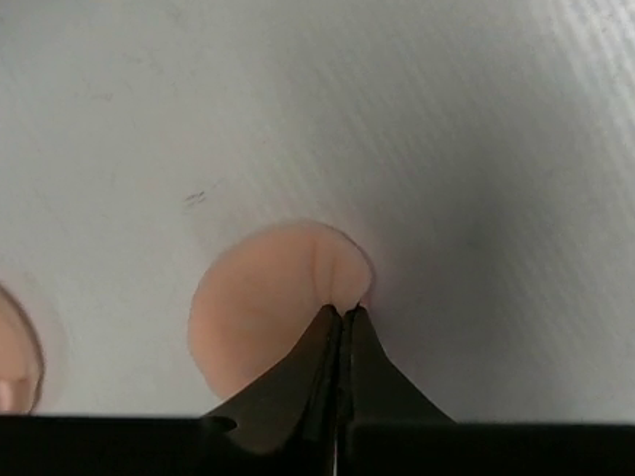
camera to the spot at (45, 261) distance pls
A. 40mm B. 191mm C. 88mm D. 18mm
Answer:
B.
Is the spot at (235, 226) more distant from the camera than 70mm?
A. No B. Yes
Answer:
B.
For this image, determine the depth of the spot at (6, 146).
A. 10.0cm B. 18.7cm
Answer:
B.
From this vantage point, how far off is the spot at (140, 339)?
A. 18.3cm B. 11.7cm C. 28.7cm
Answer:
A.
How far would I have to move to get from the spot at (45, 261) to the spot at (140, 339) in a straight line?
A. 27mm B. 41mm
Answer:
B.
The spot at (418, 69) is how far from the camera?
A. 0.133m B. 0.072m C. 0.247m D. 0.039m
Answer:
A.
